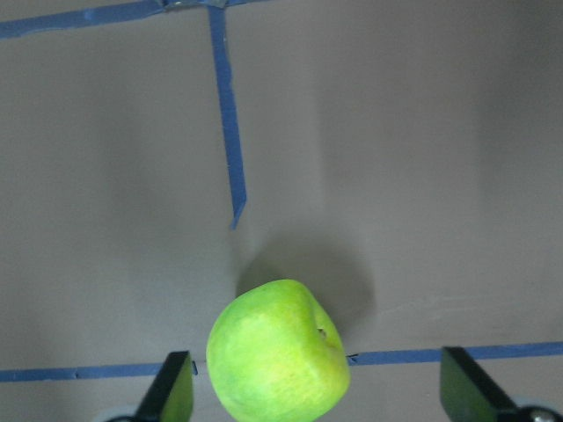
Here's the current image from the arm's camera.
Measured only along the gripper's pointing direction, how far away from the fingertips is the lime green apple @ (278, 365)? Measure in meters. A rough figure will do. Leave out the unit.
0.04

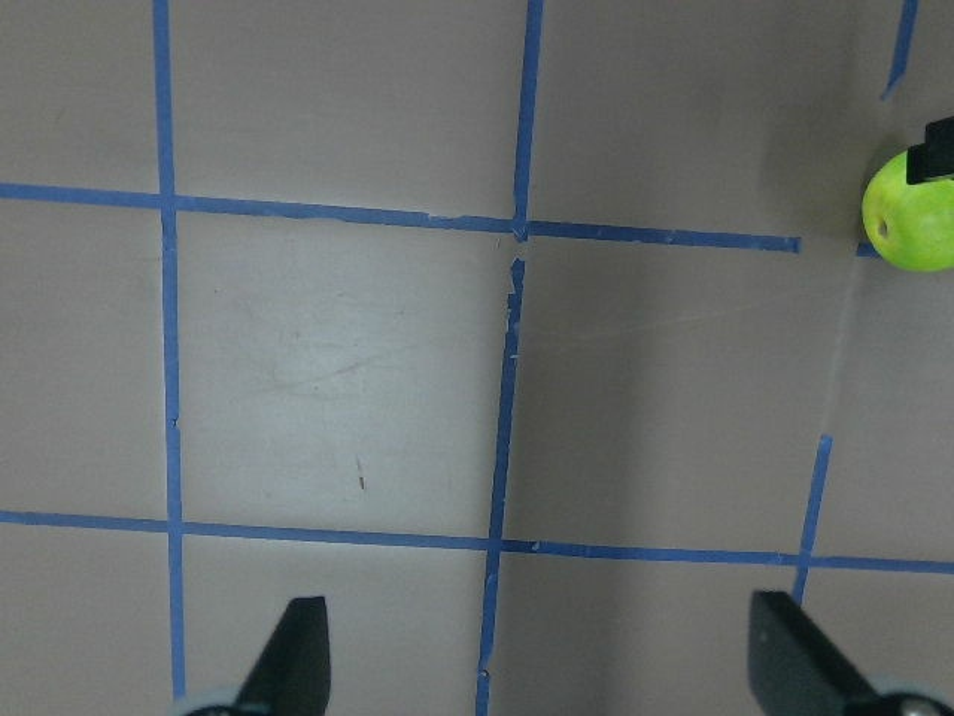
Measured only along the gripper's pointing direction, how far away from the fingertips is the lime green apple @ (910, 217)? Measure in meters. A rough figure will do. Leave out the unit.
0.27

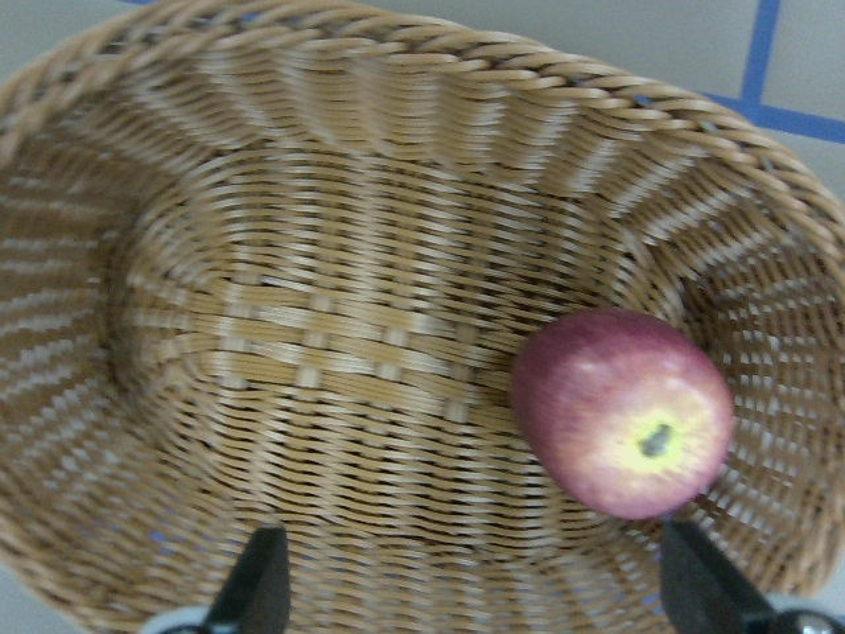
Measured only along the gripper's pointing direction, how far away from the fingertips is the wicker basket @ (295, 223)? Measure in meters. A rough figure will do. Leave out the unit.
0.11

